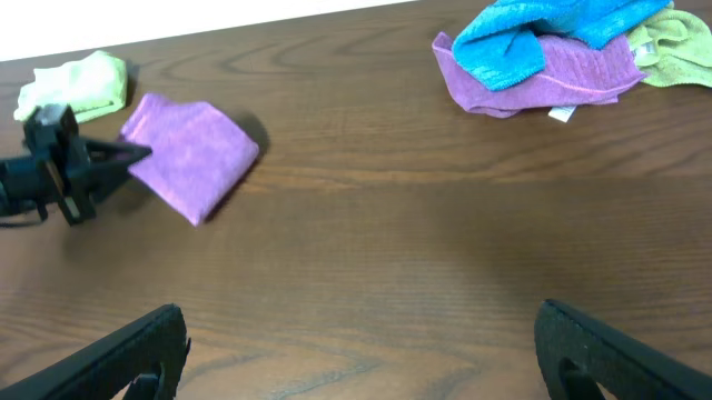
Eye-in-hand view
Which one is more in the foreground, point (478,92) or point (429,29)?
point (478,92)

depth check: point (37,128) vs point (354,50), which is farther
point (354,50)

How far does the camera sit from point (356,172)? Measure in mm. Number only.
418

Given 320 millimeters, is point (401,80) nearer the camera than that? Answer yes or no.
no

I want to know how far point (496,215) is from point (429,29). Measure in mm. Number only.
314

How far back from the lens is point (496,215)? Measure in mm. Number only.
357

